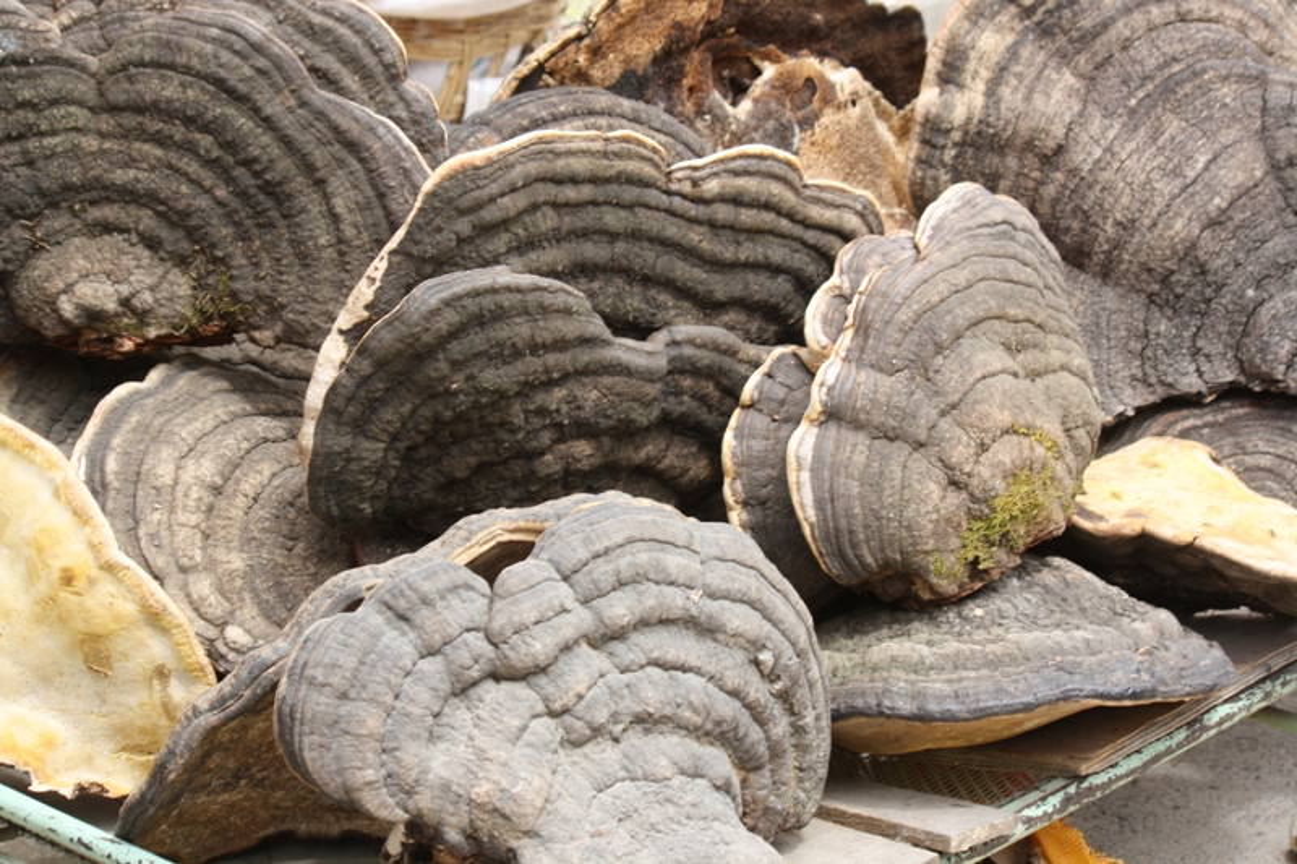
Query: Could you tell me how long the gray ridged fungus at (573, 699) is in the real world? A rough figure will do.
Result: 18 cm
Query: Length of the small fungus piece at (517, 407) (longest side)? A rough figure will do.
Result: 18 cm
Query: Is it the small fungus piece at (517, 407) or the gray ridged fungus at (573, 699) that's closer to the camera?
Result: the gray ridged fungus
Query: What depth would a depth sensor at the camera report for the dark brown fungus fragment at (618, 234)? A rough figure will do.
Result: 79 cm
